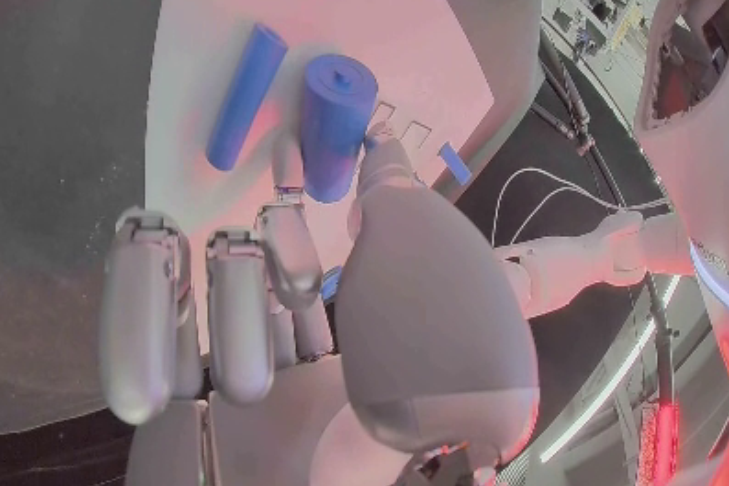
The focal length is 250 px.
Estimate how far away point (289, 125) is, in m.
0.127
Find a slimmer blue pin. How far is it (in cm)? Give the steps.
Location: (248, 99)
Edges: (214, 165), (274, 31)
Apparent span = sqrt((274 - 214)^2 + (165 - 31)^2) = 147 px
Physical span: about 5.0 cm
Distance = focal length * physical span / apparent span = 250 * 5.0 / 147 = 8.5 cm
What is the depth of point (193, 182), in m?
0.112
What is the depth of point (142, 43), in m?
0.062
